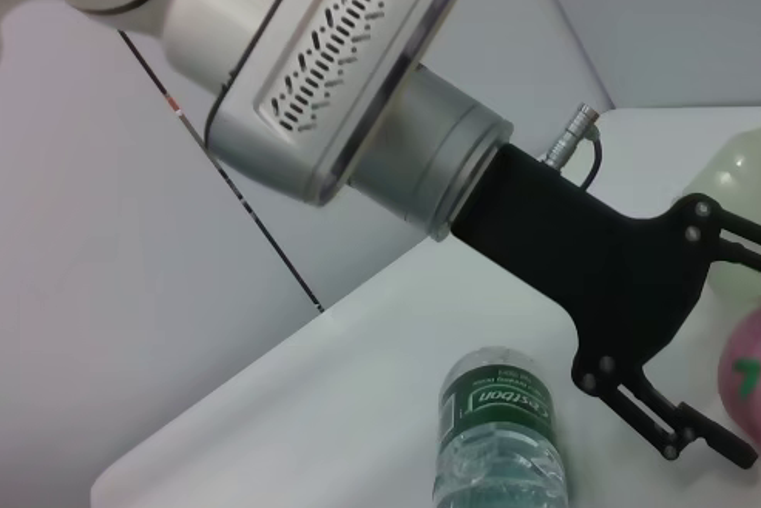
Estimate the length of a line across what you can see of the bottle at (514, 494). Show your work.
Physical size ≈ 5.7 cm
Edge pixels: (434, 494), (567, 494)
Apparent size = 567 − 434 = 133 px
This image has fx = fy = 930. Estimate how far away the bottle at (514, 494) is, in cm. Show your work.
Distance = focal length × physical size ÷ apparent size = 930 × 5.7 ÷ 133 = 39.9 cm
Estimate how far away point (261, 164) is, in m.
0.307
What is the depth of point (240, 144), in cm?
30.5
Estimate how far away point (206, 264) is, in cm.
85.7
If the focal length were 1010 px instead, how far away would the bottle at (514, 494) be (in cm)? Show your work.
Distance = focal length × physical size ÷ apparent size = 1010 × 5.7 ÷ 133 = 43.3 cm
